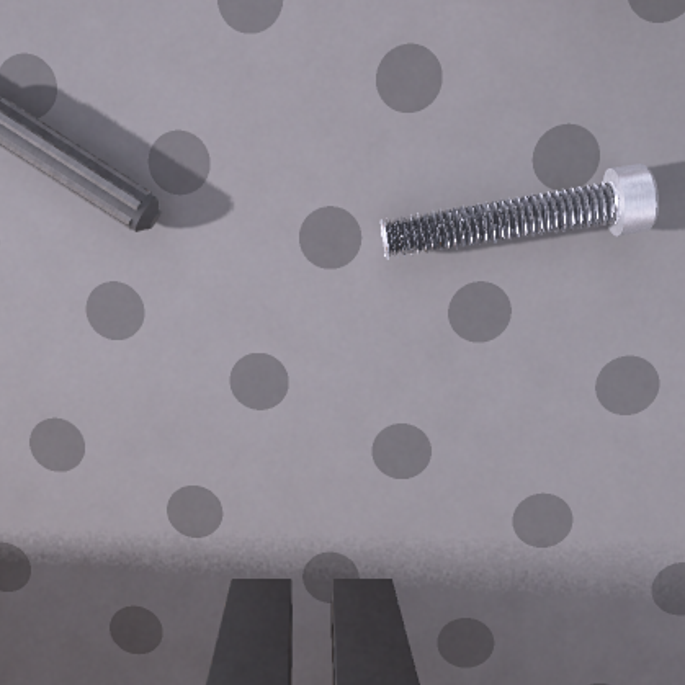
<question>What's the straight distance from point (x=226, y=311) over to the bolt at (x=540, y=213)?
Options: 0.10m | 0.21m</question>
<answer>0.10m</answer>
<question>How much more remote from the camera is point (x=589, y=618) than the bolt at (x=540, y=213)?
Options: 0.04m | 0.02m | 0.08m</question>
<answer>0.04m</answer>
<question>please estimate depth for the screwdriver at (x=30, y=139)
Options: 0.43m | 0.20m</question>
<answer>0.20m</answer>
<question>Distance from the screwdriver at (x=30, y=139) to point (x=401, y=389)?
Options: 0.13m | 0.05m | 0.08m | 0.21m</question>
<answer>0.13m</answer>
